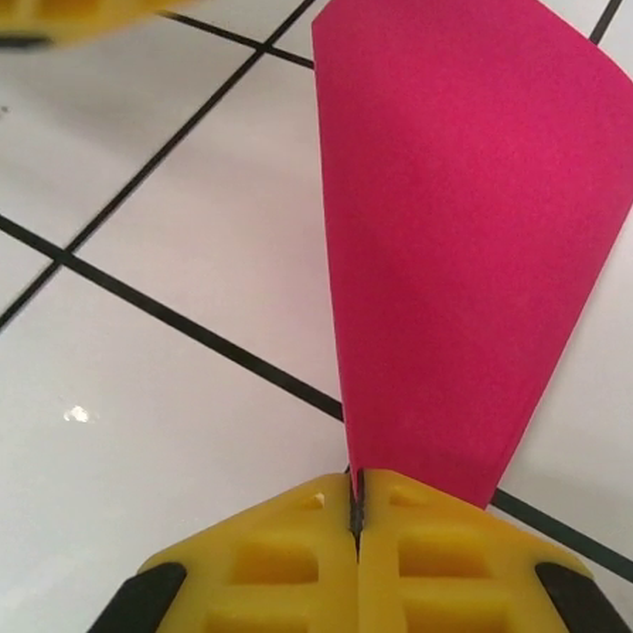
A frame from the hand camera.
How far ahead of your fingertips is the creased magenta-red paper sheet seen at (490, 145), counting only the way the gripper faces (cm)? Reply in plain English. For the fingertips to be even with the creased magenta-red paper sheet seen at (490, 145), the arm must advance 9.8 cm.
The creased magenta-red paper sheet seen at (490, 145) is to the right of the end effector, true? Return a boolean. true
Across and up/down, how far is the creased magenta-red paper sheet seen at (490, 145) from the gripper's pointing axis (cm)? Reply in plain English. The sideways and vertical offset from the gripper's axis to the creased magenta-red paper sheet seen at (490, 145) is 4.0 cm right and 4.0 cm up.
